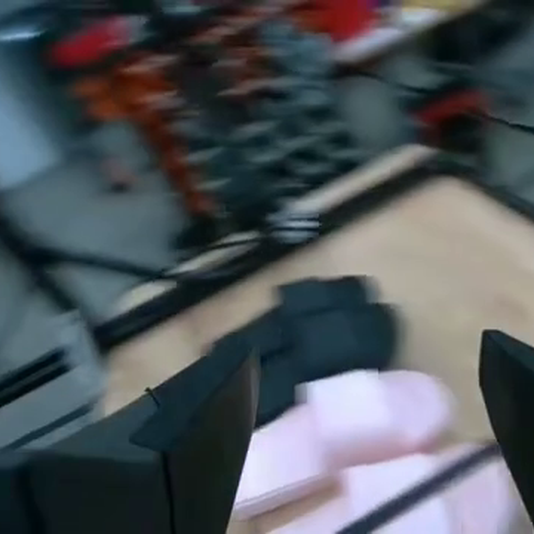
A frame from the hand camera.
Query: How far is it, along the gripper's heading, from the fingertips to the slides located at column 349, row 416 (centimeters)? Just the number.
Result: 26.2
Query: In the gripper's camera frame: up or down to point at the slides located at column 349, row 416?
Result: down
